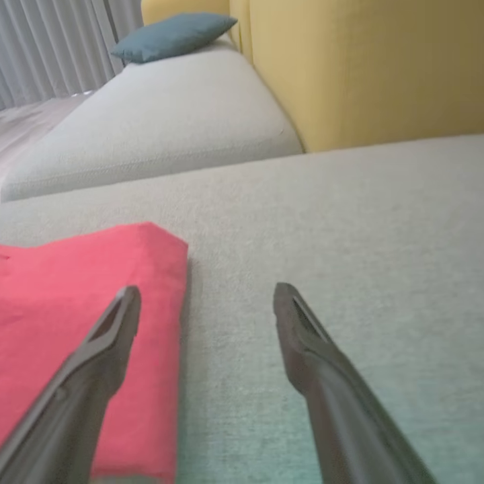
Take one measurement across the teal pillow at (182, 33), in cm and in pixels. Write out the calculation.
Actual span ≈ 53.1 cm
Endpoints: (118, 56), (230, 16)
Apparent span = √((230 − 118)² + (56 − 16)²) = 119 px
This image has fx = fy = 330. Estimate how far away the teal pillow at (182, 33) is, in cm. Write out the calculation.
Distance = focal length × actual span / apparent span = 330 × 53.1 / 119 = 147.3 cm
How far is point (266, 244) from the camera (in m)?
0.226
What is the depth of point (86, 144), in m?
0.597
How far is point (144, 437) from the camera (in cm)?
12.3
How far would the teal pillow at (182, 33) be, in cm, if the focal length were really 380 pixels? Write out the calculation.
Distance = focal length × actual span / apparent span = 380 × 53.1 / 119 = 169.6 cm
